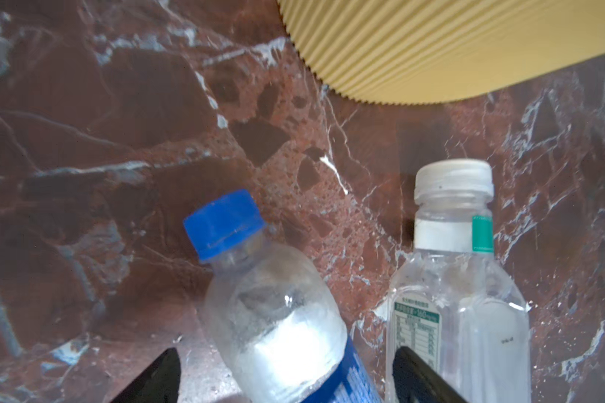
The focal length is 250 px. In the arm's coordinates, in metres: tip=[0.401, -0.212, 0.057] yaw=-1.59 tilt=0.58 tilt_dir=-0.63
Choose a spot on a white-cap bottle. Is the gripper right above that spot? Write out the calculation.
White-cap bottle: at (456, 307)
Going straight down, the gripper lands at: (285, 365)
Gap right in the image: about 0.089 m
Gap up in the image: about 0.011 m
Image right, in the arm's axes = (cos(yaw), sin(yaw)) = (cos(-1.59), sin(-1.59)) = (-0.019, -1.000)
Image up, in the arm's axes = (-sin(yaw), cos(yaw)) = (1.000, -0.019)
Move = gap right * image right + gap up * image up = 0.089 * (-0.019, -1.000) + 0.011 * (1.000, -0.019) = (0.009, -0.089) m
New position = tip + move = (0.401, -0.212) + (0.009, -0.089) = (0.410, -0.301) m
Distance to move = sqrt(0.009^2 + (-0.089)^2) = 0.089 m
Lined up (within 0.02 m)? 0.089 >= 0.02, so no
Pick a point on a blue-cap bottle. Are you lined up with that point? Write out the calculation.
Blue-cap bottle: at (271, 292)
Going straight down, the gripper lands at: (285, 365)
Gap right in the image: about -0.004 m
Gap up in the image: about 0.025 m
Image right, in the arm's axes = (cos(yaw), sin(yaw)) = (cos(-1.59), sin(-1.59)) = (-0.019, -1.000)
Image up, in the arm's axes = (-sin(yaw), cos(yaw)) = (1.000, -0.019)
Move = gap right * image right + gap up * image up = -0.004 * (-0.019, -1.000) + 0.025 * (1.000, -0.019) = (0.025, 0.004) m
New position = tip + move = (0.401, -0.212) + (0.025, 0.004) = (0.426, -0.208) m
Distance to move = sqrt(0.025^2 + 0.004^2) = 0.025 m
Lined up (within 0.02 m)? 0.025 >= 0.02, so no
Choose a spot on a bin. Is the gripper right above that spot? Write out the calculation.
Bin: at (433, 50)
Going straight down, the gripper lands at: (285, 365)
Gap right in the image: about 0.057 m
Gap up in the image: about 0.113 m
Image right, in the arm's axes = (cos(yaw), sin(yaw)) = (cos(-1.59), sin(-1.59)) = (-0.019, -1.000)
Image up, in the arm's axes = (-sin(yaw), cos(yaw)) = (1.000, -0.019)
Move = gap right * image right + gap up * image up = 0.057 * (-0.019, -1.000) + 0.113 * (1.000, -0.019) = (0.112, -0.059) m
New position = tip + move = (0.401, -0.212) + (0.112, -0.059) = (0.513, -0.271) m
Distance to move = sqrt(0.112^2 + (-0.059)^2) = 0.127 m
Lined up (within 0.02 m)? 0.127 >= 0.02, so no
